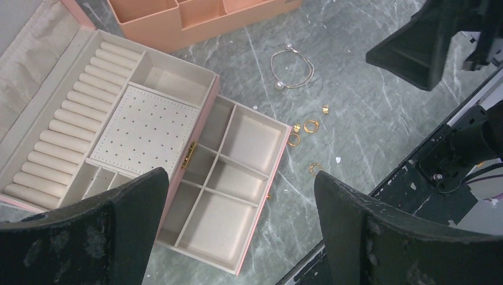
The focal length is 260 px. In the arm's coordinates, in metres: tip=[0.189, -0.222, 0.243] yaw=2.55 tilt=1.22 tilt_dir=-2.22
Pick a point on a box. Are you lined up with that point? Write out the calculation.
Box: at (165, 24)
Where the gripper would land if lowered vertically: (221, 207)
Offset right in the image ≈ -0.097 m
Offset up in the image ≈ 0.250 m
Image right, in the arm's axes = (cos(yaw), sin(yaw)) = (cos(2.55), sin(2.55)) = (-0.830, 0.558)
Image up, in the arm's axes = (-sin(yaw), cos(yaw)) = (-0.558, -0.830)
Move = offset right × image right + offset up × image up = -0.097 × (-0.830, 0.558) + 0.250 × (-0.558, -0.830) = (-0.059, -0.262) m
Goal = tip + move = (0.189, -0.222) + (-0.059, -0.262) = (0.130, -0.484) m
Length of the move = √((-0.059)² + (-0.262)²) = 0.269 m
Lined up (within 0.02 m)? 0.269 ≥ 0.02, so no
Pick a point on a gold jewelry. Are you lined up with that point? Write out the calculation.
Gold jewelry: at (313, 122)
Where the gripper would land if lowered vertically: (221, 207)
Offset right in the image ≈ 0.145 m
Offset up in the image ≈ 0.142 m
Image right, in the arm's axes = (cos(yaw), sin(yaw)) = (cos(2.55), sin(2.55)) = (-0.830, 0.558)
Image up, in the arm's axes = (-sin(yaw), cos(yaw)) = (-0.558, -0.830)
Move = offset right × image right + offset up × image up = 0.145 × (-0.830, 0.558) + 0.142 × (-0.558, -0.830) = (-0.200, -0.037) m
Goal = tip + move = (0.189, -0.222) + (-0.200, -0.037) = (-0.011, -0.259) m
Length of the move = √((-0.200)² + (-0.037)²) = 0.203 m
Lined up (within 0.02 m)? 0.203 ≥ 0.02, so no
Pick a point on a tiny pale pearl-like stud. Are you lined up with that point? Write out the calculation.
Tiny pale pearl-like stud: at (280, 84)
Where the gripper would land if lowered vertically: (221, 207)
Offset right in the image ≈ 0.087 m
Offset up in the image ≈ 0.202 m
Image right, in the arm's axes = (cos(yaw), sin(yaw)) = (cos(2.55), sin(2.55)) = (-0.830, 0.558)
Image up, in the arm's axes = (-sin(yaw), cos(yaw)) = (-0.558, -0.830)
Move = offset right × image right + offset up × image up = 0.087 × (-0.830, 0.558) + 0.202 × (-0.558, -0.830) = (-0.185, -0.119) m
Goal = tip + move = (0.189, -0.222) + (-0.185, -0.119) = (0.004, -0.341) m
Length of the move = √((-0.185)² + (-0.119)²) = 0.220 m
Lined up (within 0.02 m)? 0.220 ≥ 0.02, so no
